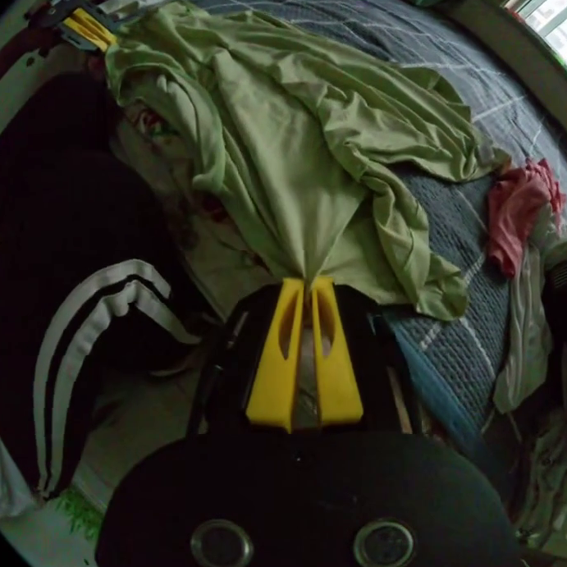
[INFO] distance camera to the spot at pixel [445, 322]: 10.7 in.
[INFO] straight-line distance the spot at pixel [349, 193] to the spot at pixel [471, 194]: 12.3 in.
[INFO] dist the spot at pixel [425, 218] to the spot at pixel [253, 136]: 9.7 in.
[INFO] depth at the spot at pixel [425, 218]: 10.2 in.
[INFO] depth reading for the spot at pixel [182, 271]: 10.8 in.
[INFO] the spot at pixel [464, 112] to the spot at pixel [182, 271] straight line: 26.0 in.
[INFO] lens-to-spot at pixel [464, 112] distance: 13.2 in.
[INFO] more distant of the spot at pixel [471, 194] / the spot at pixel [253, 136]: The spot at pixel [471, 194].
